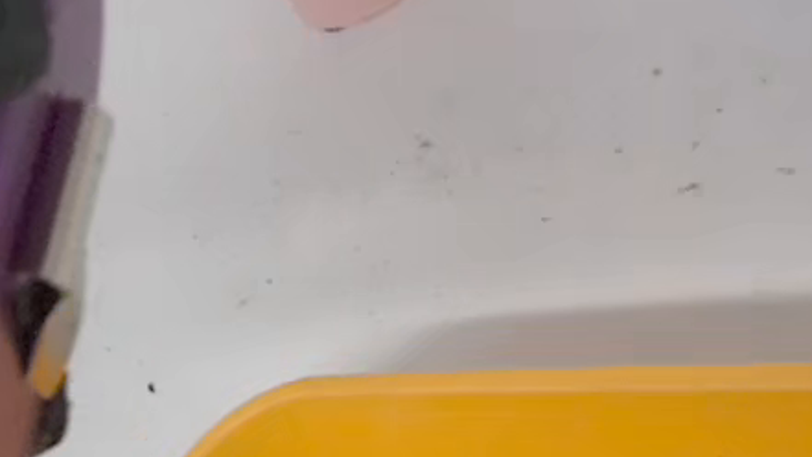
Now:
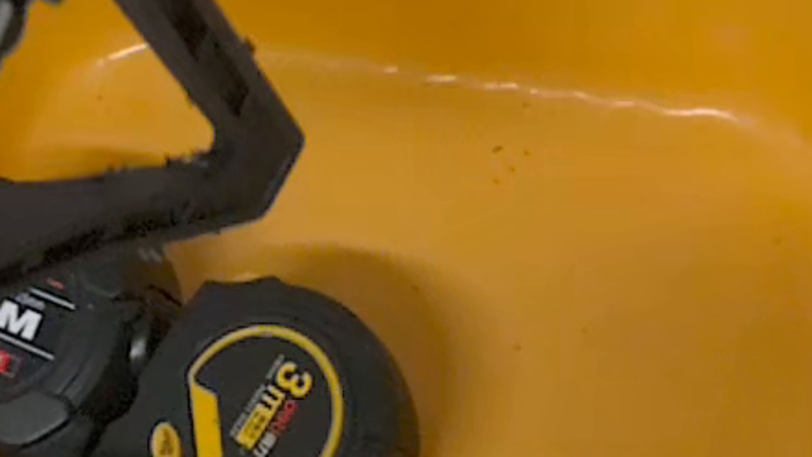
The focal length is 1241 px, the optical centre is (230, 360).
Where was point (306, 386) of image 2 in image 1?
out of view
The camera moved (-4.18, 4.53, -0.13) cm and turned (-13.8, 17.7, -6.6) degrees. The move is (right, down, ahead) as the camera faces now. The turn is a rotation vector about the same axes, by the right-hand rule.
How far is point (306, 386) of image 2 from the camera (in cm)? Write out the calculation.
In image 1: out of view, so can't triangulate
Depth ≈ 26.5 cm
